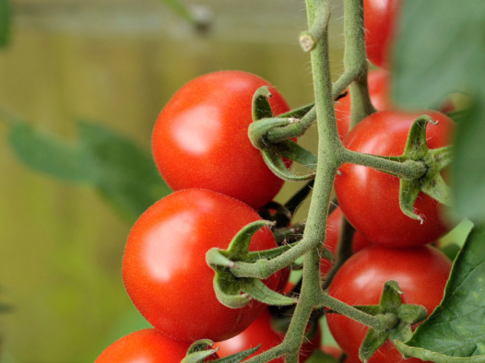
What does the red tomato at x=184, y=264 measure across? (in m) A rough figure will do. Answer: ~0.03m
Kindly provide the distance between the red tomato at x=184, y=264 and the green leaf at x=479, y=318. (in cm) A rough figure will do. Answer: ~6cm
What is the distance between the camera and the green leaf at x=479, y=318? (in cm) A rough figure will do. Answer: ~23cm
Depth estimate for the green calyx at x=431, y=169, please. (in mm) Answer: ~230mm
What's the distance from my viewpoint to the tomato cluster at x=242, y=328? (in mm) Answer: ~237mm
